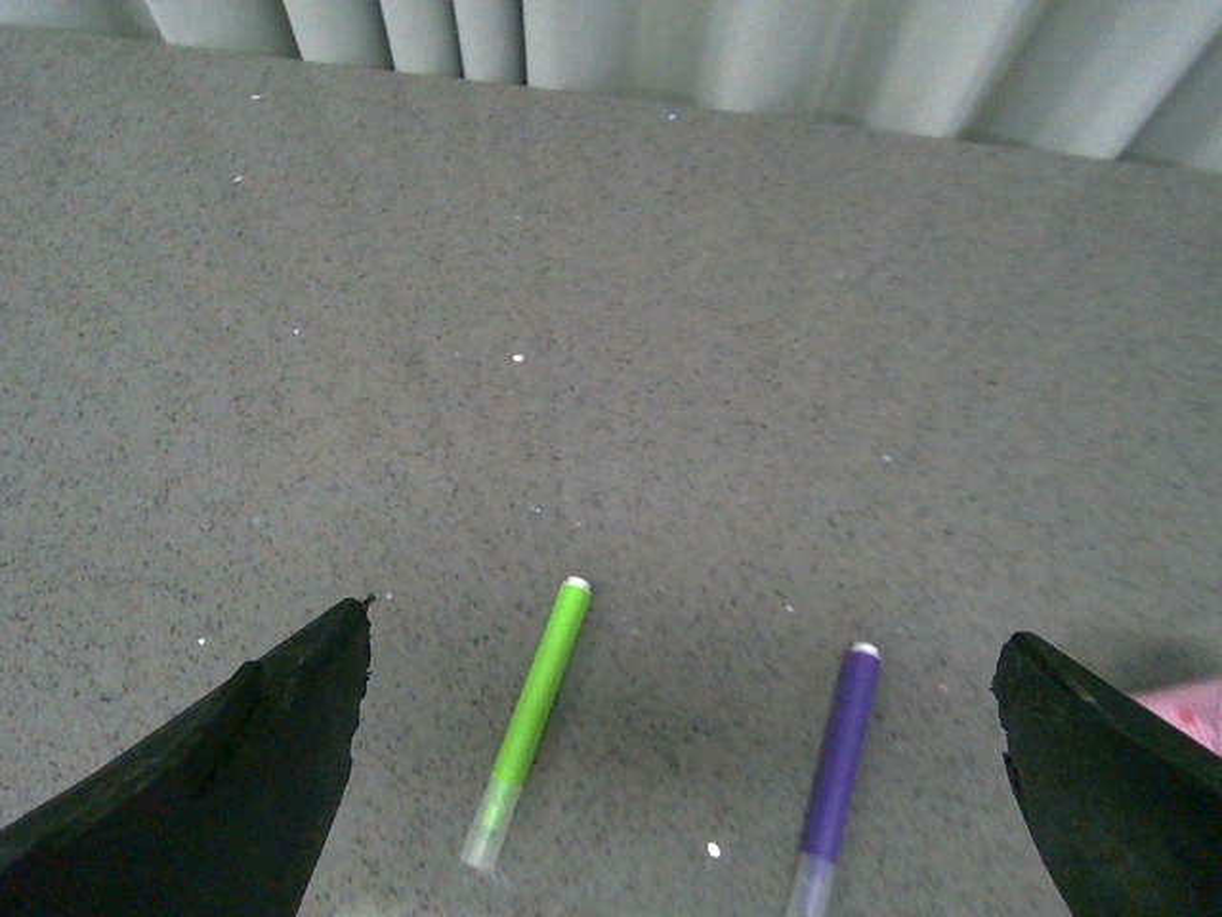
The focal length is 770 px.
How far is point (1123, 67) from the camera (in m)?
0.480
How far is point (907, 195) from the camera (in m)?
0.518
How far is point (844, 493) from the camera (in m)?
0.408
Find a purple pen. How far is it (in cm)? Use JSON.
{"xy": [860, 673], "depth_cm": 35.2}
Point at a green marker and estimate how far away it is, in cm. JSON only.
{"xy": [482, 849], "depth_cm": 32.1}
